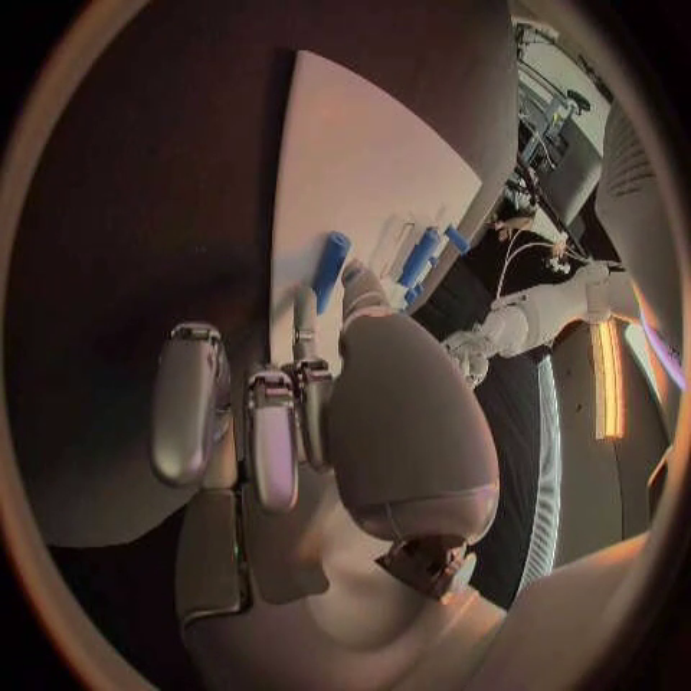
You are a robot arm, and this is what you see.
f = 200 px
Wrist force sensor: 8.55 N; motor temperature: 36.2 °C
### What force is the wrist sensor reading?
8.55 N

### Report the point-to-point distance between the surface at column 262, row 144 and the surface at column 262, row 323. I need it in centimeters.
9.5

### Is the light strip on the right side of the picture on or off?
On, glowing warm yellow.

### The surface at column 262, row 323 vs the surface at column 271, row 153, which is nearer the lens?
surface at column 271, row 153

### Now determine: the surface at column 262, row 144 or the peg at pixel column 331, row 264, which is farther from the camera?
peg at pixel column 331, row 264

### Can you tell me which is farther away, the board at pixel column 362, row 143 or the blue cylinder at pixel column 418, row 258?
blue cylinder

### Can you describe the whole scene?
A grey robot hand with several jointed fingers is held over a pale board on a dark surface, with blue cylindrical objects on the board. Another pale robot arm reaches in from the right. Cables and equipment are in the background, and a dark round rim frames the view.

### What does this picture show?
A robot hand reaches over a pale board with blue cylindrical pieces on it, seen through a round, wide-angle lens.

